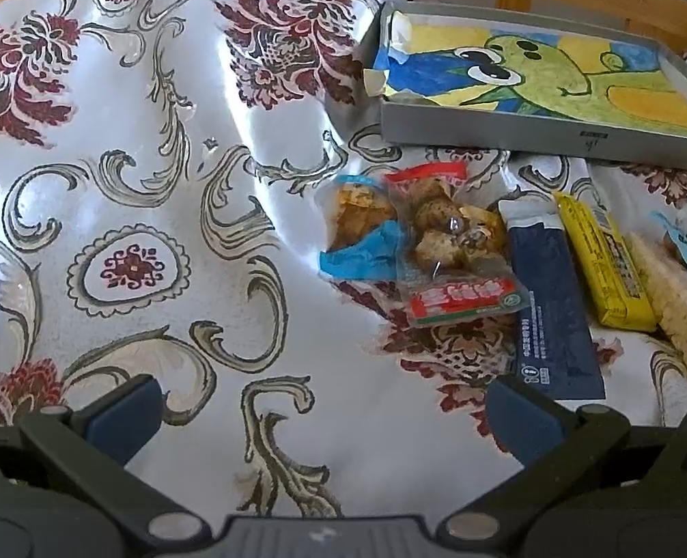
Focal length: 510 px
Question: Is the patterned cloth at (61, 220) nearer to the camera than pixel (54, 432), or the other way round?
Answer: Pixel (54, 432)

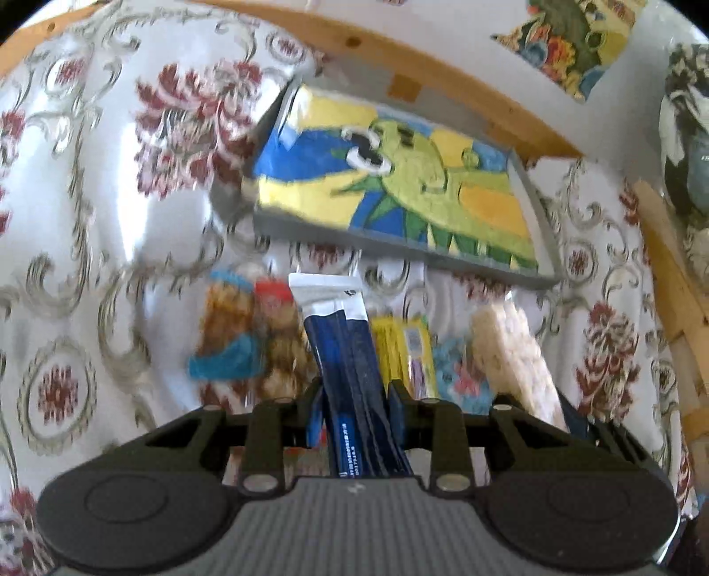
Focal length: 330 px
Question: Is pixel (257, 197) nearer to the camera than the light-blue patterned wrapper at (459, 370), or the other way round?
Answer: Pixel (257, 197)

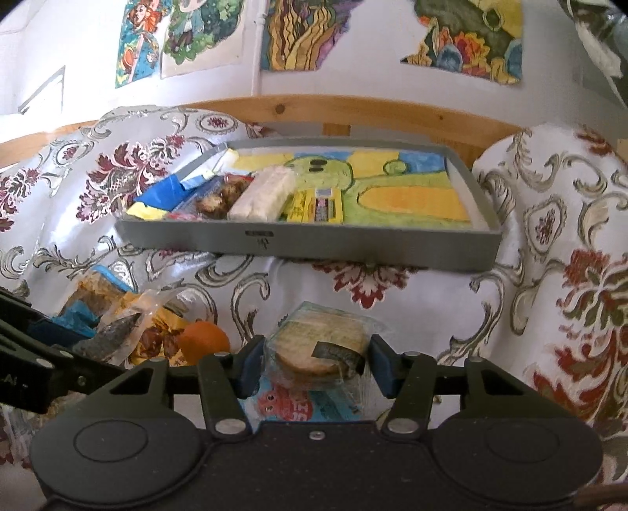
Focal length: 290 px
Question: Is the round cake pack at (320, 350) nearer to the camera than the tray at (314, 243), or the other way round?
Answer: The round cake pack

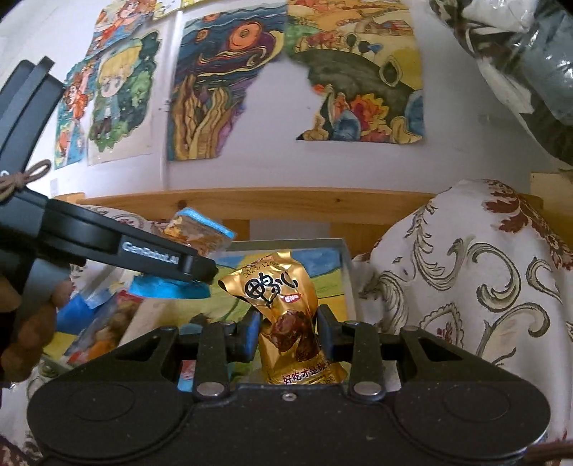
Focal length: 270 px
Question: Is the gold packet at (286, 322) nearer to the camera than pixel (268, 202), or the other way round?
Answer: The gold packet at (286, 322)

